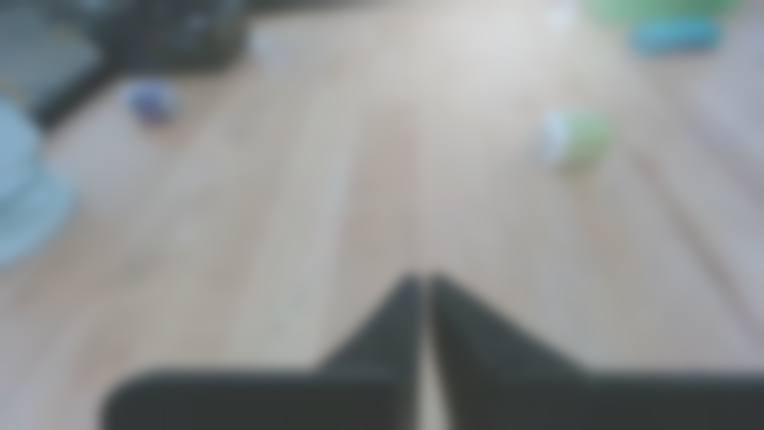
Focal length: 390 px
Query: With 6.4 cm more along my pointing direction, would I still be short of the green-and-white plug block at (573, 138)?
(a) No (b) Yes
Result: (b)
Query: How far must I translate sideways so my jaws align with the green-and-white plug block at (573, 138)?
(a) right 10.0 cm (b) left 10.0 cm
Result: (a)
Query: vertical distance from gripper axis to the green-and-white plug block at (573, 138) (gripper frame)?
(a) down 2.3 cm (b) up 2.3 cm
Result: (b)
